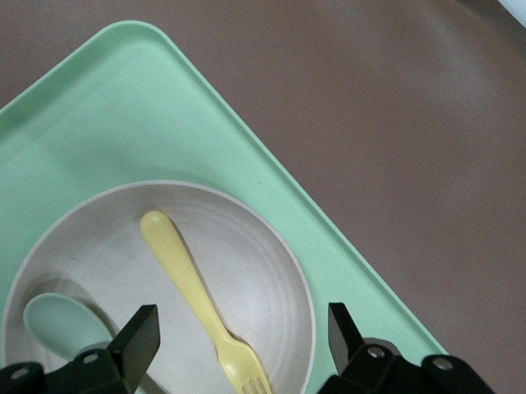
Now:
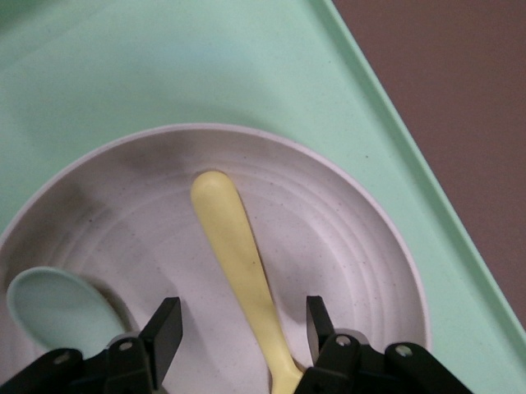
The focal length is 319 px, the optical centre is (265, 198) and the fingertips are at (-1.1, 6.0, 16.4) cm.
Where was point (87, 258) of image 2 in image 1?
[76, 285]
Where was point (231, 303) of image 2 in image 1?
[180, 300]
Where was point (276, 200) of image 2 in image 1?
[200, 223]
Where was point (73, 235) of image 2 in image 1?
[64, 270]
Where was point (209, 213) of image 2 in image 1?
[155, 240]
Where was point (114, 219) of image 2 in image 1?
[91, 255]
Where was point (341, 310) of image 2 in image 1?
[259, 292]
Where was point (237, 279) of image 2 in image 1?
[181, 282]
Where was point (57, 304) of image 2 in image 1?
[59, 319]
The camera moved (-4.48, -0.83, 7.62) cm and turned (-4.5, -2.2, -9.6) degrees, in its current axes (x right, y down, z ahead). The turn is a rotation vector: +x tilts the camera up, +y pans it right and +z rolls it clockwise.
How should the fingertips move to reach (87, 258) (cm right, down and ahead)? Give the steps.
In image 1: (76, 285)
Lens distortion: small
With the camera's turn undone = (76, 285) rotated by (4.5, 2.2, 9.6) degrees = (85, 227)
Parallax in y = 227 − 258 = -31 px
Pixels from centre = 227 − 198 = 29 px
Depth = (focal length × move down − pixels from centre × move ahead) / parallax = (319 × (-0.83) − 29 × 7.62) / (-31) = (-264.77 − 220.98) / (-31) = -485.75 / (-31) = 15.7 cm
Right of the camera = (x − centre x) × depth / focal length = (87 − 265) × 15.7 / 319 = -8.8 cm
Down from the camera = (y − centre y) × depth / focal length = (258 − 198) × 15.7 / 319 = 3.0 cm
From the fingertips = (right, down, depth) − fingertips = (-8.8, 3.0, 15.7) − (-1.1, 6.0, 16.4) = (-7.7, -3.0, -0.7) cm
Between the fingers? no
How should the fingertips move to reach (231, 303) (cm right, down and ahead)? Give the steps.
In image 1: (180, 300)
Lens distortion: small
With the camera's turn undone = (180, 300) rotated by (4.5, 2.2, 9.6) degrees = (181, 258)
Parallax in x = 181 − 231 = -50 px
Pixels from centre = 181 − 265 = -84 px
Depth = (focal length × move right − pixels from centre × move ahead) / parallax = (319 × (-4.48) − (-84) × 7.62) / (-50) = (-1429.12 − (-640.08)) / (-50) = -789.04 / (-50) = 15.8 cm
Right of the camera = (x − centre x) × depth / focal length = (231 − 265) × 15.8 / 319 = -1.7 cm
Down from the camera = (y − centre y) × depth / focal length = (303 − 198) × 15.8 / 319 = 5.2 cm
From the fingertips = (right, down, depth) − fingertips = (-1.7, 5.2, 15.8) − (-1.1, 6.0, 16.4) = (-0.6, -0.8, -0.6) cm
Between the fingers? yes
